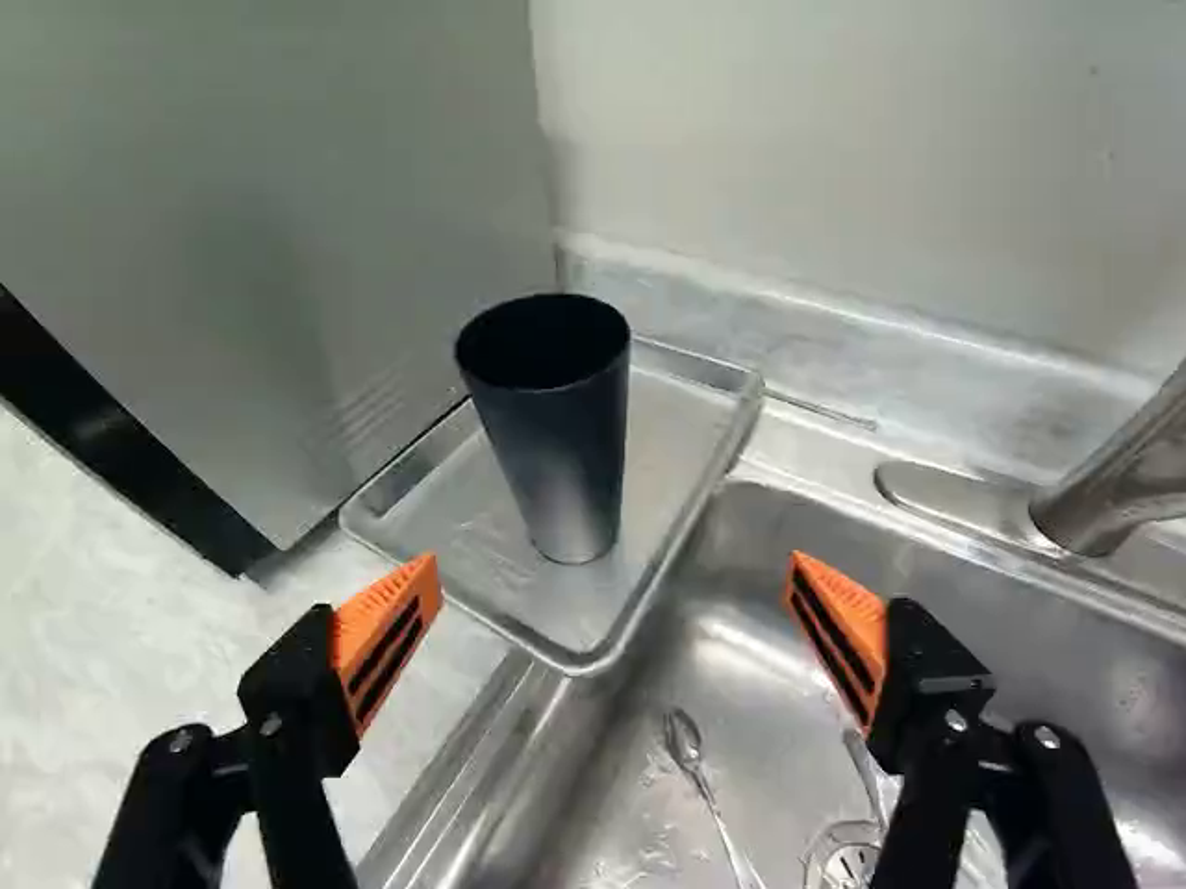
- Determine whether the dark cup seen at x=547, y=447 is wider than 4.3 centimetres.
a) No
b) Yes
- b)
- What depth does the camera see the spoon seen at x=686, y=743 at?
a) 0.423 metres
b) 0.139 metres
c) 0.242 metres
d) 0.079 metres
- a)
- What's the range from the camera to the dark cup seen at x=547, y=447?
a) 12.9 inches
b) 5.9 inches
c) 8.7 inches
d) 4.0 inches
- c)
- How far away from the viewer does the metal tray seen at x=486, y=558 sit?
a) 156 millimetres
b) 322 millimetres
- b)
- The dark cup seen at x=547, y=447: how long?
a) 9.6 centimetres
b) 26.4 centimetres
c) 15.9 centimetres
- c)
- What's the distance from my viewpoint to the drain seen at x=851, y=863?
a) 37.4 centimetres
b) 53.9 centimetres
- a)
